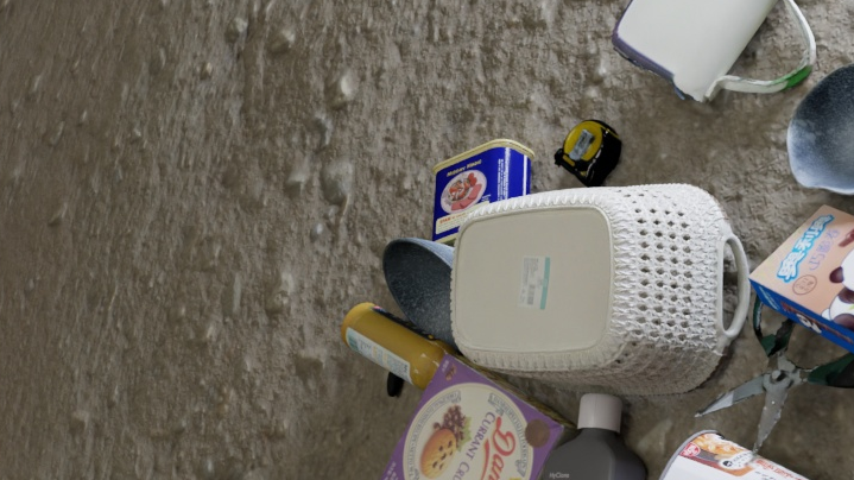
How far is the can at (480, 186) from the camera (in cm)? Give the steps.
Endpoints: (432, 219), (533, 153)
Physical size ≈ 12.5 cm
Apparent size = √((533 - 432)² + (219 - 153)²) = 121 px
Focal length ≈ 1090 px
Depth = focal length × physical size / apparent size = 1090 × 12.5 / 121 = 112.6 cm
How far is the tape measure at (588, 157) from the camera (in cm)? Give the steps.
Endpoints: (611, 126), (574, 176)
Physical size ≈ 6.1 cm
Apparent size = √((611 - 574)² + (176 - 126)²) = 62 px
Depth = focal length × physical size / apparent size = 1090 × 6.1 / 62 = 107.2 cm
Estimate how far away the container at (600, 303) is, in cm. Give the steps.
Endpoints: (449, 290), (751, 290)
Physical size ≈ 25.7 cm
Apparent size = 751 - 449 = 302 px
Depth = focal length × physical size / apparent size = 1090 × 25.7 / 302 = 92.8 cm
